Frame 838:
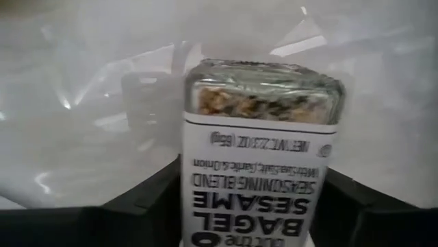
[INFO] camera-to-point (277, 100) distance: 6 centimetres
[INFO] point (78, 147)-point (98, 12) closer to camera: point (98, 12)
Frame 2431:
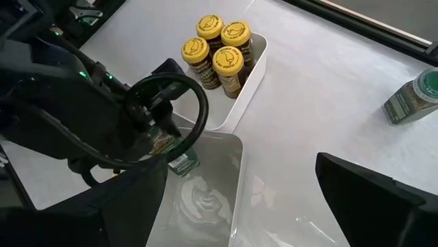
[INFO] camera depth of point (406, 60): 40 centimetres
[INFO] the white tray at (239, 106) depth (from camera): 40 centimetres
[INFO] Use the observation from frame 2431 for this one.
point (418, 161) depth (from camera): 35 centimetres
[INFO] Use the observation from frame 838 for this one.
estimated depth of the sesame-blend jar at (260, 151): 7 centimetres
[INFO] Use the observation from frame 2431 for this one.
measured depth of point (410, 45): 40 centimetres
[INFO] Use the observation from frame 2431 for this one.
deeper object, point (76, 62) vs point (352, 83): point (352, 83)
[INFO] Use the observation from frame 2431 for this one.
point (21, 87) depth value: 13 centimetres
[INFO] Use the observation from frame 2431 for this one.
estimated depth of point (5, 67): 12 centimetres
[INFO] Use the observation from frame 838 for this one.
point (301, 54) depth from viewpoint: 9 centimetres
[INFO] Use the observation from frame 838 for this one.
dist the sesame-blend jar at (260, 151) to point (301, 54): 5 centimetres
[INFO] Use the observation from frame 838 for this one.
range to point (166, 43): 9 centimetres
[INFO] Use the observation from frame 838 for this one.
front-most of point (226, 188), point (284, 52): point (226, 188)
